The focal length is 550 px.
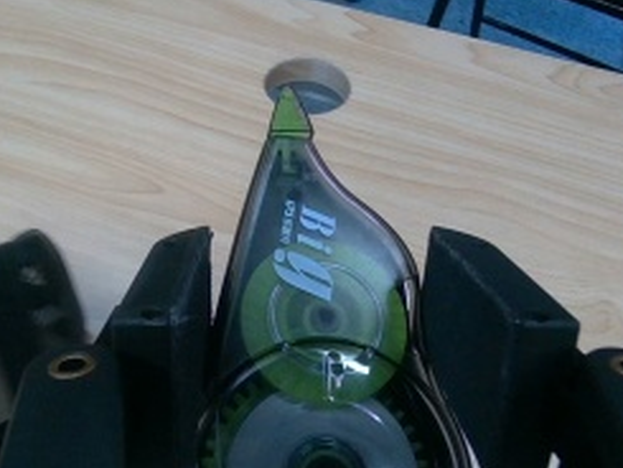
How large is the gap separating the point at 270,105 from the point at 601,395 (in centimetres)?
26.7

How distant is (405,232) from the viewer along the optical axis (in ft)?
0.875

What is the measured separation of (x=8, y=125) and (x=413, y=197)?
0.215m

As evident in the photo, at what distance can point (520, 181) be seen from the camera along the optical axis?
293 millimetres

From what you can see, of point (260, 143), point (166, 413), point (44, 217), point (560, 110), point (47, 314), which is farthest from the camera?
point (560, 110)

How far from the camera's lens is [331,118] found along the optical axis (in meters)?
0.309

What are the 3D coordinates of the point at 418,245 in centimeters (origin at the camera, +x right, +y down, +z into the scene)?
(4.9, 0.5, 26.3)

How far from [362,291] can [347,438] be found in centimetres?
2.2

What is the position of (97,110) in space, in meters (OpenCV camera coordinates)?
(-0.117, -0.068, 0.296)

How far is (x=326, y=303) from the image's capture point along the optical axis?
0.084m

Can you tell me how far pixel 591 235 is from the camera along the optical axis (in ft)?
0.905

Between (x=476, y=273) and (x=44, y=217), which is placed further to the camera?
(x=44, y=217)

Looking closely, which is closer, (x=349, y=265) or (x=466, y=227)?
(x=349, y=265)

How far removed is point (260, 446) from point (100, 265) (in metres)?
0.185

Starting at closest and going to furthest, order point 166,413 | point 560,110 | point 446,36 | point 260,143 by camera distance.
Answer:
point 166,413, point 260,143, point 560,110, point 446,36

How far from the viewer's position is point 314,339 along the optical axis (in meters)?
0.082

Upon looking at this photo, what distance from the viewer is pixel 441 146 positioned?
30.3cm

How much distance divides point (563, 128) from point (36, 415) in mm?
323

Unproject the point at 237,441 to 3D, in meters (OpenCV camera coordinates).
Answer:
(-0.011, 0.029, 0.077)

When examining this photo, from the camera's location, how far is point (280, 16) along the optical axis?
362 millimetres

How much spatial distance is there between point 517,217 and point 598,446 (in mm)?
229

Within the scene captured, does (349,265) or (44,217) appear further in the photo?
(44,217)

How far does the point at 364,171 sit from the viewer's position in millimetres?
287
